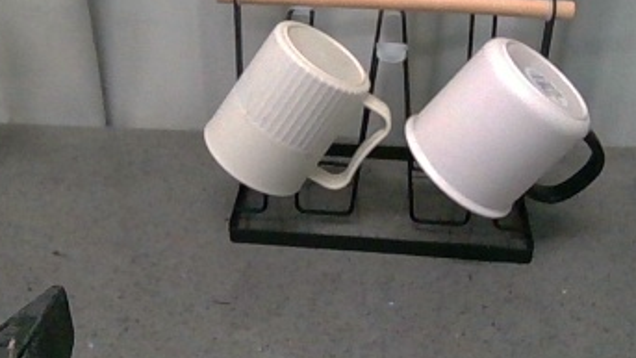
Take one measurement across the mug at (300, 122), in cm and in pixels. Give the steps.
True size ≈ 11.4 cm
Endpoints: (253, 188), (349, 54)
Size in the image = √((349 - 253)² + (188 - 54)²) = 165 px
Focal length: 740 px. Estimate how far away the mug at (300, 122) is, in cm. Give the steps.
Distance = focal length × true size / size in the image = 740 × 11.4 / 165 = 51.1 cm
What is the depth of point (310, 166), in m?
0.51
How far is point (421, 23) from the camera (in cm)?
57.0
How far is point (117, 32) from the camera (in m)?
0.67
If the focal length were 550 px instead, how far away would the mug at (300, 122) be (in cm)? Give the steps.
Distance = focal length × true size / size in the image = 550 × 11.4 / 165 = 38.0 cm
